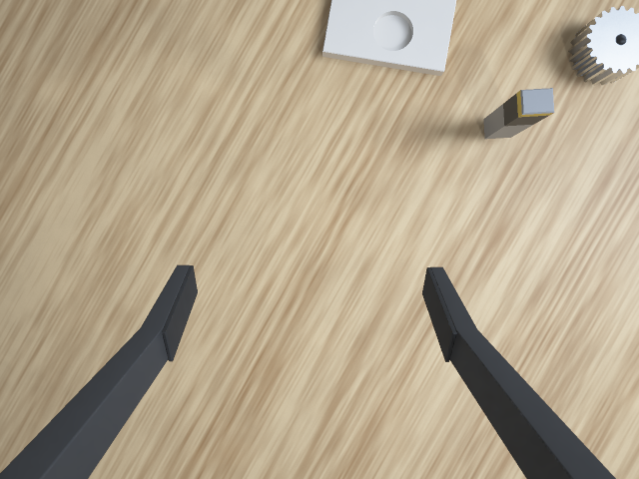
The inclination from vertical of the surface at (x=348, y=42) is 90 degrees.
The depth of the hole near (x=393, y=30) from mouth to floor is 0.5 cm.
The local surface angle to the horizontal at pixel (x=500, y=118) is 90 degrees.
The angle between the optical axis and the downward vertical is 1 degree.
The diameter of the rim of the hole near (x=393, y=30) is 2.9 cm.
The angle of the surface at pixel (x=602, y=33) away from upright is 90 degrees.
